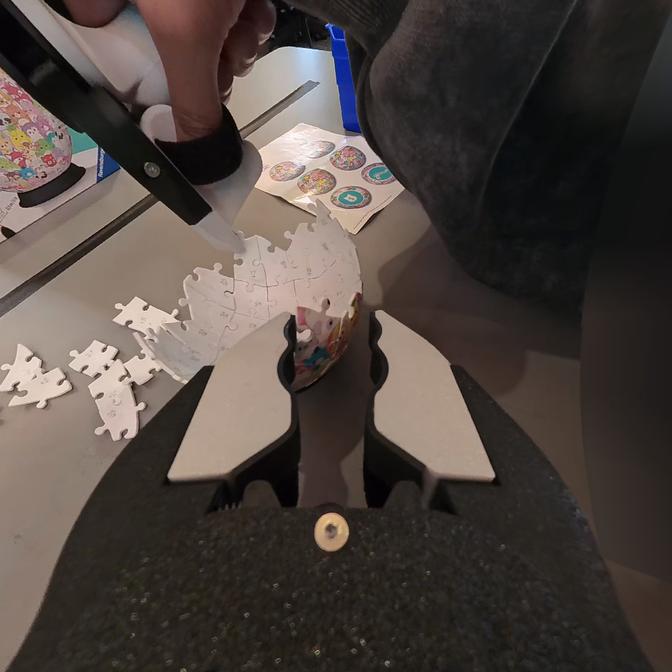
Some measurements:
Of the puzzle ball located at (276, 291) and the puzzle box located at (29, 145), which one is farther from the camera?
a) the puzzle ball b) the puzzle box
b
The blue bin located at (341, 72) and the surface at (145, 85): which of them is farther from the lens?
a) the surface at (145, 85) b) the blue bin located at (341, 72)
b
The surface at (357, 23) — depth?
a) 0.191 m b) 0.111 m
b
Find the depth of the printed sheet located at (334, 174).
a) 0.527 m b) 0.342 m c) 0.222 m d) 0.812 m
b
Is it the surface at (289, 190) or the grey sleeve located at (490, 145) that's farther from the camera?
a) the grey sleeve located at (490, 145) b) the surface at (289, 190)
b
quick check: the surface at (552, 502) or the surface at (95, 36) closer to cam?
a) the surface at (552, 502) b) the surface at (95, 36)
a
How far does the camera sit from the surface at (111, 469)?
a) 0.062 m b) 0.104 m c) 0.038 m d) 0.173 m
a
